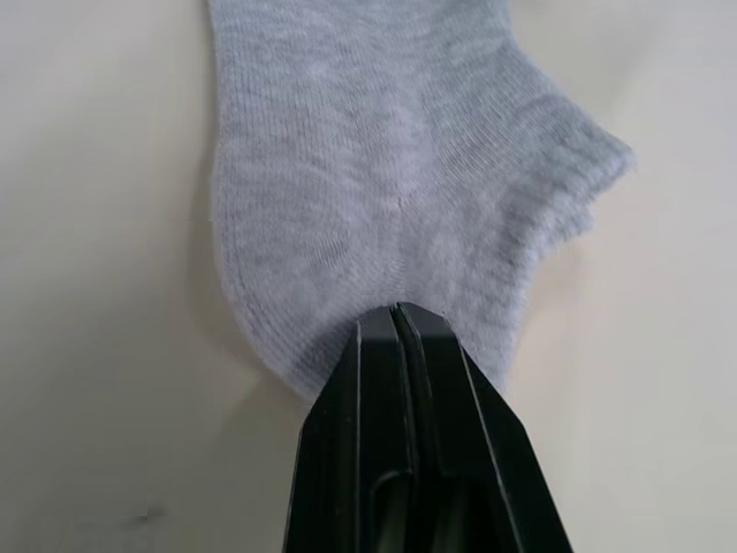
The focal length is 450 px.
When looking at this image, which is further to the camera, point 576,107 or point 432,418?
point 576,107

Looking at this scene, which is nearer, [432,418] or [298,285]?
[432,418]

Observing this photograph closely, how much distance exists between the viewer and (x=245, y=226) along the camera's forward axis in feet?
0.292

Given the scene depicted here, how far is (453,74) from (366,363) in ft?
0.272

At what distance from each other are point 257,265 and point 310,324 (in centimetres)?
1.5

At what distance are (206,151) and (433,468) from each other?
8.2 centimetres

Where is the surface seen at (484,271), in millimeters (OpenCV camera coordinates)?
(25, -1, 98)

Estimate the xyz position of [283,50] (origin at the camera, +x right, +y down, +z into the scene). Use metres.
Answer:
(-0.020, -0.053, 0.106)

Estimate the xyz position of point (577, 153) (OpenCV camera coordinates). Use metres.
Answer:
(0.050, -0.029, 0.107)

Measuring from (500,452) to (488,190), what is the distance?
6.3 centimetres

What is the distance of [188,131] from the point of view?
0.103m

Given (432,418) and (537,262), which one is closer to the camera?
(432,418)

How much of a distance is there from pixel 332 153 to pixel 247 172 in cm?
1.9

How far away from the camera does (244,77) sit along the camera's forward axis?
101 mm

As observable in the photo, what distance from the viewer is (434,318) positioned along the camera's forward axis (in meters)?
0.081

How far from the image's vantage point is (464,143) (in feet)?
0.355

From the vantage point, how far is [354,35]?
0.112 meters

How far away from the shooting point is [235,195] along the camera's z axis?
90 mm

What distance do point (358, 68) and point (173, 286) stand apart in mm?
67

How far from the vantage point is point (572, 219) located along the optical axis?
10.2 cm

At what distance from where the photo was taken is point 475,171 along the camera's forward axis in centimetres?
10.6
